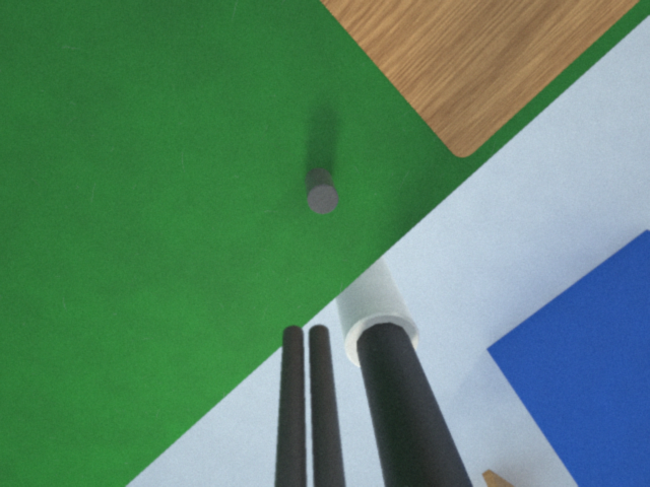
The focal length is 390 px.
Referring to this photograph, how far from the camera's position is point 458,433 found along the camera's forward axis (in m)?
1.83

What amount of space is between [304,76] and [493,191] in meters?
1.11

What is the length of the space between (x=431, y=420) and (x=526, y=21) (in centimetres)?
34.9

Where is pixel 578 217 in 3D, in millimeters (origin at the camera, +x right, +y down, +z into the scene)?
(884, -90, 1368)

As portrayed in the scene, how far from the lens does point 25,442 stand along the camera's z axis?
1.668ft

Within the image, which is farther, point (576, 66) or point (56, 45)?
point (576, 66)

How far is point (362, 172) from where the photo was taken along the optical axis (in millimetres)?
388

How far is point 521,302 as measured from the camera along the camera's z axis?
1514mm

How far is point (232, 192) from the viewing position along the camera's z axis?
0.39 meters

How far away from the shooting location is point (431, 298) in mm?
1466

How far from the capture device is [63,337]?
442mm

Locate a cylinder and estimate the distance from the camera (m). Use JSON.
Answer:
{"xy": [321, 191], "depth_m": 0.335}

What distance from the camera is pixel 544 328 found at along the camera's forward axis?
57.69 inches

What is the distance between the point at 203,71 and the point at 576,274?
1.57 metres

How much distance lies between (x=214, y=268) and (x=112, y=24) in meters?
0.23

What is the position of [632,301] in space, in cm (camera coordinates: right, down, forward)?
(101.4, 19.3, 129.4)

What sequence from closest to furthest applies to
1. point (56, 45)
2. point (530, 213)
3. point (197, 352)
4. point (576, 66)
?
point (56, 45) < point (576, 66) < point (197, 352) < point (530, 213)

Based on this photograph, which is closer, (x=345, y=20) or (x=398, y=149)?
(x=345, y=20)
